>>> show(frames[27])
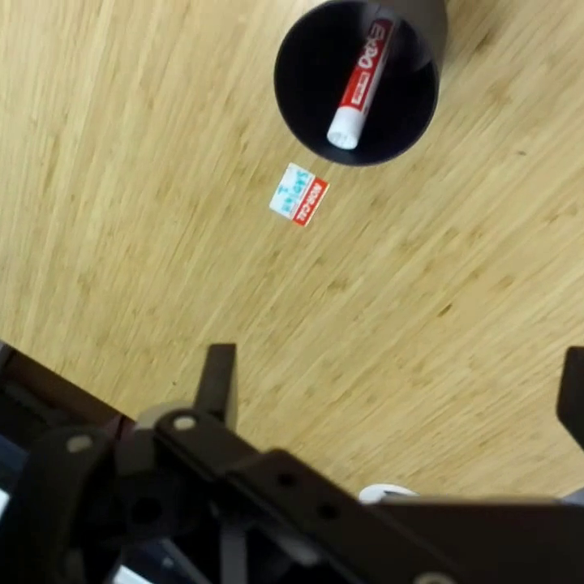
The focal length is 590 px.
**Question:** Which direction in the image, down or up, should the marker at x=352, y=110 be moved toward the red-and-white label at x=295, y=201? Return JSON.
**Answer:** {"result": "down"}

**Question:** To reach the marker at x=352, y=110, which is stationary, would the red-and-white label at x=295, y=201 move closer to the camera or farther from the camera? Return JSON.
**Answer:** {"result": "closer"}

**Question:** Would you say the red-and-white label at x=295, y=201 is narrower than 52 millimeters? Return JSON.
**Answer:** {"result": true}

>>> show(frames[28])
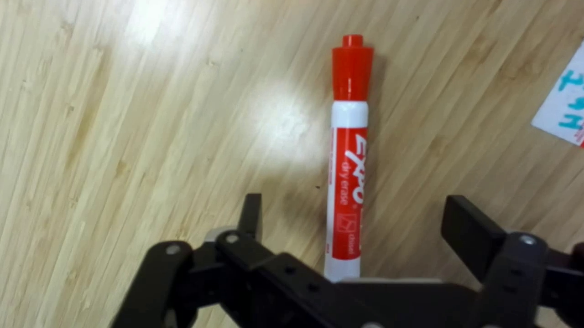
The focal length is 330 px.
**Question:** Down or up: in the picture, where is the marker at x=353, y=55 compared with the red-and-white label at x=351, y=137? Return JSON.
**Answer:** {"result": "up"}

